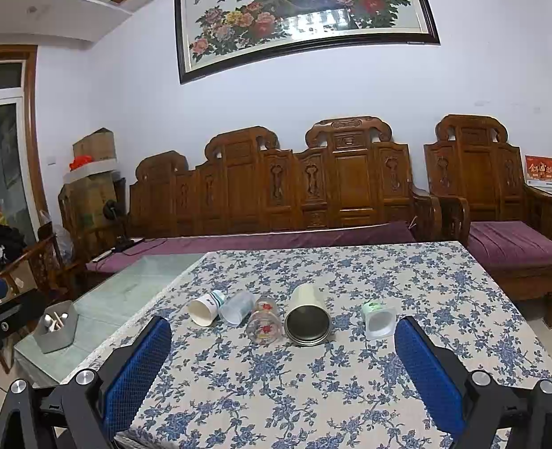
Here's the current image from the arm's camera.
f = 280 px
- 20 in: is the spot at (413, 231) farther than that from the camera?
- Yes
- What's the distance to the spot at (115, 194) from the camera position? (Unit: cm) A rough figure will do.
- 213 cm, roughly.
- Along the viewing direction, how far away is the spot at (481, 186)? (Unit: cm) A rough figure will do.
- The depth is 131 cm.
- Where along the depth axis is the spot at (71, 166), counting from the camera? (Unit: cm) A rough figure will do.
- Looks like 185 cm.
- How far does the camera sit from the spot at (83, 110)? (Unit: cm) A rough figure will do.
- Somewhere near 216 cm.
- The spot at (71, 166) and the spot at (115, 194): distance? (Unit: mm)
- Estimated: 505 mm.
